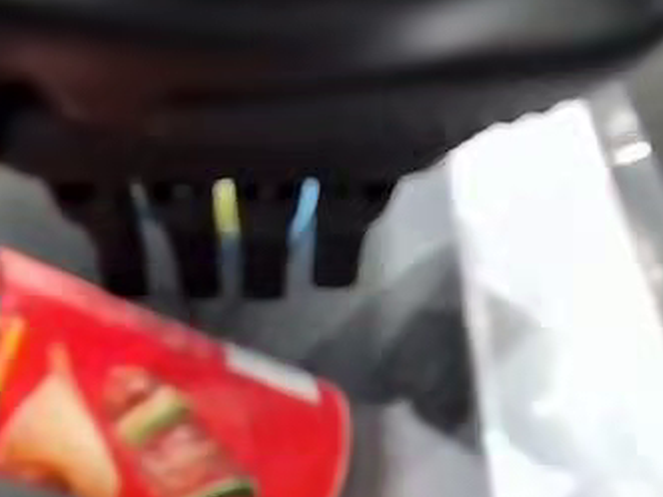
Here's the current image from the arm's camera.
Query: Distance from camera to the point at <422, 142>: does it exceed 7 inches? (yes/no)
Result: No.
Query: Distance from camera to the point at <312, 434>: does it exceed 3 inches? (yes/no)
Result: Yes.
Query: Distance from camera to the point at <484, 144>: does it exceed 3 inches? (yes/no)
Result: Yes.
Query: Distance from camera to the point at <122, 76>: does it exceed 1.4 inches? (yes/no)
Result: Yes.
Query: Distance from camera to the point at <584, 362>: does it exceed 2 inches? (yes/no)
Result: Yes.
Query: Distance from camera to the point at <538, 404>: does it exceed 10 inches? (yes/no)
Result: No.
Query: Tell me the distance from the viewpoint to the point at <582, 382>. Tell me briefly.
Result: About 5.0 inches.
